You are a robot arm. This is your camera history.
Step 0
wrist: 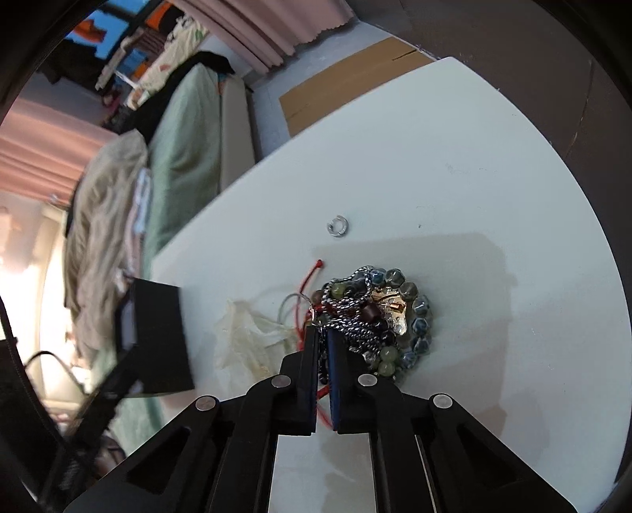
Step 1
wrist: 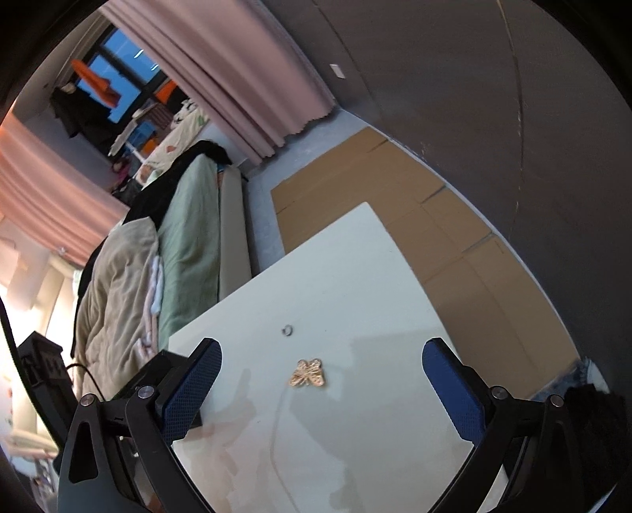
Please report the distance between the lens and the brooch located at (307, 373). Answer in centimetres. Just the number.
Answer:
22.9
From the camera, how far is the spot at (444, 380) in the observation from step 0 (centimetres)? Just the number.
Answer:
10.1
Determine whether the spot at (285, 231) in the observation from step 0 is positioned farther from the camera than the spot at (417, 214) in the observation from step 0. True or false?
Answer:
true
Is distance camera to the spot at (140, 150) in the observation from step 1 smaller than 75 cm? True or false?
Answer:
false
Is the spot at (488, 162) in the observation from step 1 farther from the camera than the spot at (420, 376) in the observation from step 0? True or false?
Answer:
true
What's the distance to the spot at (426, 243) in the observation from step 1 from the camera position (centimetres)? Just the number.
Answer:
70.3
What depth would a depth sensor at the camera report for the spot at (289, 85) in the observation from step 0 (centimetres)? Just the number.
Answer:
97.9
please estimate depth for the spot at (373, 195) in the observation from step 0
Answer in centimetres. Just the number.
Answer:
14.1
